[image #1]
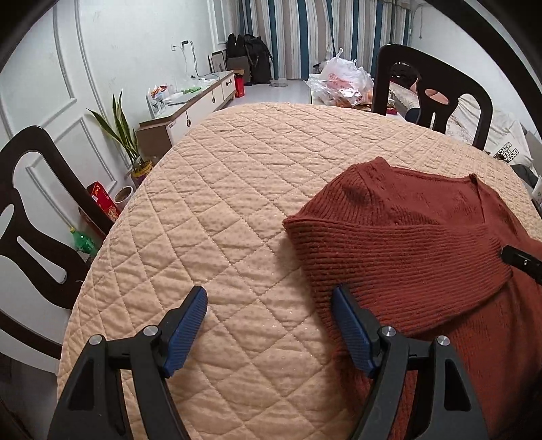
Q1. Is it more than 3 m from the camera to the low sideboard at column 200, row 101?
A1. No

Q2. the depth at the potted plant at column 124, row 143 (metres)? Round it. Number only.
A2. 1.03

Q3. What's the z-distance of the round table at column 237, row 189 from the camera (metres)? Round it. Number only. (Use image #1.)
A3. 0.19

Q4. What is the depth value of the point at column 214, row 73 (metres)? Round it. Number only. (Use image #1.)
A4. 1.93

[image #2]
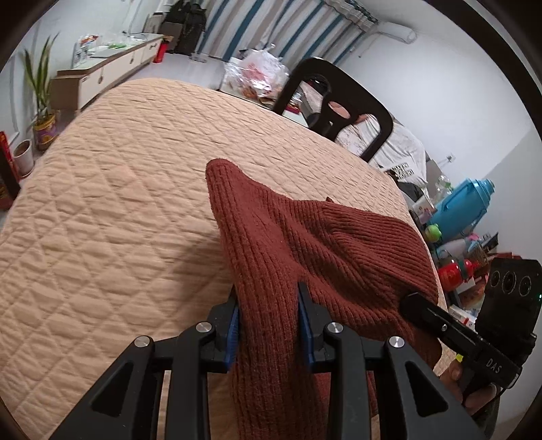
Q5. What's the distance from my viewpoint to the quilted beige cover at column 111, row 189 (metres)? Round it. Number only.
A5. 0.15

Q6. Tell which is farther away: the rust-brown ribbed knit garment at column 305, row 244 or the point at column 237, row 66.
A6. point at column 237, row 66

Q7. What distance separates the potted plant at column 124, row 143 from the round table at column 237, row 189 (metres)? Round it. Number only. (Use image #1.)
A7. 1.34

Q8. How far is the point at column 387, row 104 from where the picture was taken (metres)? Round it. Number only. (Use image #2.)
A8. 2.04

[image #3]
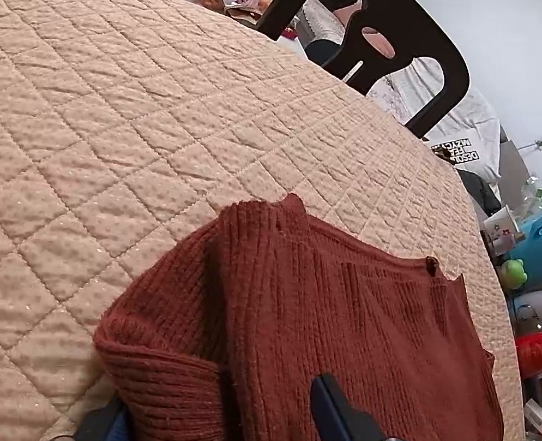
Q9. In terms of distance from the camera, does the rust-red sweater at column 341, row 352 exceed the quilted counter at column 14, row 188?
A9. Yes

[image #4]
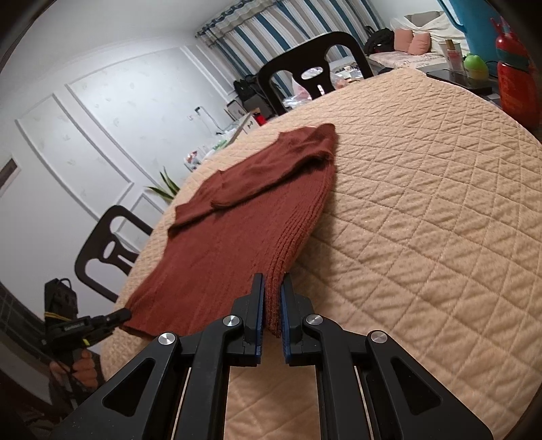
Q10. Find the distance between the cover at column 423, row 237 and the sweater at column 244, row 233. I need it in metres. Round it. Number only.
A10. 0.18

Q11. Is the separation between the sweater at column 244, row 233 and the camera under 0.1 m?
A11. No

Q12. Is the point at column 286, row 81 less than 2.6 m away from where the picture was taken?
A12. No

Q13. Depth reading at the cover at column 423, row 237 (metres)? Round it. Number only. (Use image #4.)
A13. 0.13

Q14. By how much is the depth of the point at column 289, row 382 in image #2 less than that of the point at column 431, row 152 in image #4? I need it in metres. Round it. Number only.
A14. 0.08

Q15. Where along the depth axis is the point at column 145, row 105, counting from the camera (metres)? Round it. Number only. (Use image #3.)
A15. 0.18

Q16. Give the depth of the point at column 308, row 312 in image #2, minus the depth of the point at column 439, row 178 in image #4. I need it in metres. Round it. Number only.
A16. -0.05

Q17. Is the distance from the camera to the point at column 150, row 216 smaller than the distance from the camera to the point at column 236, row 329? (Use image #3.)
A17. No

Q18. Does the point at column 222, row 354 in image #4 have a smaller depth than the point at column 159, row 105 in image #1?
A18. Yes

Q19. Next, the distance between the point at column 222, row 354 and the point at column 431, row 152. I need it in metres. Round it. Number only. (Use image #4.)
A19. 0.25

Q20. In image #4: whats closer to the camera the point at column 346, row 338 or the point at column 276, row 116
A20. point at column 346, row 338

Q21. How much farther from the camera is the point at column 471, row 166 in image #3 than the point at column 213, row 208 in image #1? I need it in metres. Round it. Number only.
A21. 1.40

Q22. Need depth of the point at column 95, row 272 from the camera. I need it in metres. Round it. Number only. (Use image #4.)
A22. 1.05

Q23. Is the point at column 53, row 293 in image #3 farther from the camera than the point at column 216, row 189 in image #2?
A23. No

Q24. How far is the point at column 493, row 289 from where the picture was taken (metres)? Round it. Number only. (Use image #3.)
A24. 0.48

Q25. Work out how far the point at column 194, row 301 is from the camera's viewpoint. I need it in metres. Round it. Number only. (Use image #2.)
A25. 0.15

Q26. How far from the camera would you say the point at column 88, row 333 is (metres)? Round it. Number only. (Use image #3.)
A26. 0.10

